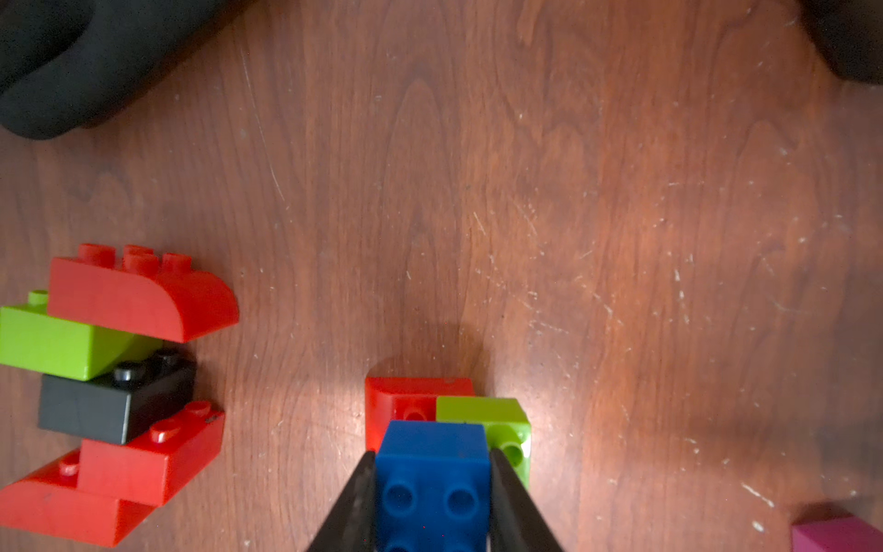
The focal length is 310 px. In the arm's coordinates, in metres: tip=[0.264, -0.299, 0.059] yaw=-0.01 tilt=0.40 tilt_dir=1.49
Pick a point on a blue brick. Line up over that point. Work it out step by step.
Blue brick: pixel (433, 462)
Going straight down, the gripper lands at: (435, 458)
Gap right in the image ~ 0.000 m
Gap up in the image ~ 0.009 m
Image right, in the arm's axes = (cos(yaw), sin(yaw)) = (cos(-0.01), sin(-0.01)) = (1.000, -0.010)
Image up, in the arm's axes = (-sin(yaw), cos(yaw)) = (0.010, 1.000)
Move = gap right * image right + gap up * image up = 0.000 * (1.000, -0.010) + 0.009 * (0.010, 1.000) = (0.000, 0.009) m
Goal = tip + move = (0.264, -0.299) + (0.000, 0.009) = (0.264, -0.290) m
Distance to move = sqrt(0.000**2 + 0.009**2) = 0.009 m
Lined up before moving (within 0.02 m)? 0.009 < 0.02, so yes
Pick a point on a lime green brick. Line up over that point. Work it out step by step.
Lime green brick: pixel (69, 349)
Going straight down, the gripper lands at: (435, 458)
Gap right in the image ~ -0.128 m
Gap up in the image ~ 0.029 m
Image right, in the arm's axes = (cos(yaw), sin(yaw)) = (cos(-0.01), sin(-0.01)) = (1.000, -0.010)
Image up, in the arm's axes = (-sin(yaw), cos(yaw)) = (0.010, 1.000)
Move = gap right * image right + gap up * image up = -0.128 * (1.000, -0.010) + 0.029 * (0.010, 1.000) = (-0.128, 0.030) m
Goal = tip + move = (0.264, -0.299) + (-0.128, 0.030) = (0.136, -0.269) m
Distance to move = sqrt((-0.128)**2 + 0.030**2) = 0.131 m
Lined up before moving (within 0.02 m)? 0.131 >= 0.02, so no
